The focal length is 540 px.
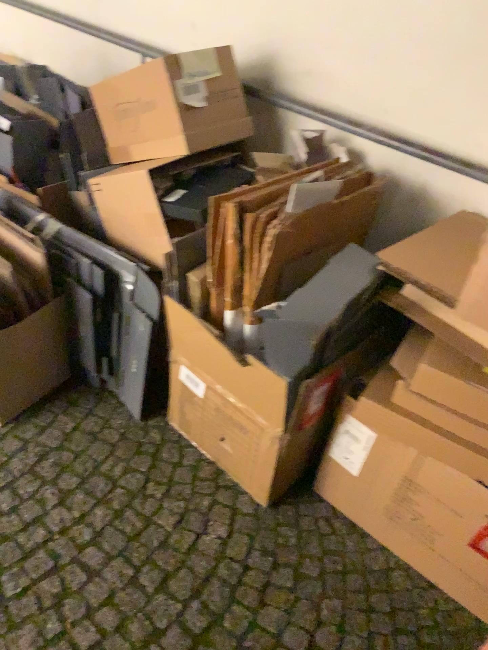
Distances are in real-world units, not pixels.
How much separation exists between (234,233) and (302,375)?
1.16 feet

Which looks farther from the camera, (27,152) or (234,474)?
(27,152)

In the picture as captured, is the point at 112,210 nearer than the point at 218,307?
No

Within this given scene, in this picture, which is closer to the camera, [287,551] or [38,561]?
[38,561]

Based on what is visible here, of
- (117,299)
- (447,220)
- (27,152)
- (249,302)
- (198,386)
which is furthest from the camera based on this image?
(27,152)

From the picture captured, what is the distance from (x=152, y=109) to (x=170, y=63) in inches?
10.9

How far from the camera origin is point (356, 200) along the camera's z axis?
133 centimetres

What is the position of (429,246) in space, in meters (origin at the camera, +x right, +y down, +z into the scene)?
(0.44, -0.17, 1.27)

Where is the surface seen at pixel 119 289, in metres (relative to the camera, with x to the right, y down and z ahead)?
(-0.36, -0.08, 1.54)

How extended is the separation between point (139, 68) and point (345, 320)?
3.12ft

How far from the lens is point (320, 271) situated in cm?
126

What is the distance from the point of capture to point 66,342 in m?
1.69

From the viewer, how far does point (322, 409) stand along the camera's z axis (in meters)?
1.31

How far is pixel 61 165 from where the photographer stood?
1725 millimetres

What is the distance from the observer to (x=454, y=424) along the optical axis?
1.08 m

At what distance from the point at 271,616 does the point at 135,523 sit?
0.41 m

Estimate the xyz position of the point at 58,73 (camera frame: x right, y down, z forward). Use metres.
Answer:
(-0.79, -1.04, 2.29)

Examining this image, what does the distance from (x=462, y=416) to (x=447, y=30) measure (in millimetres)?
916

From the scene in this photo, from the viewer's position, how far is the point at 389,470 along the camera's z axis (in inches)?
51.5

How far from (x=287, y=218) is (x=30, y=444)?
1009 mm

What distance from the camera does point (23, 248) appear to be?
1.52 meters

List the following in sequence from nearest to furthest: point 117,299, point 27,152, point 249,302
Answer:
point 249,302 → point 117,299 → point 27,152

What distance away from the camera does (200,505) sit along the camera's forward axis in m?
1.47
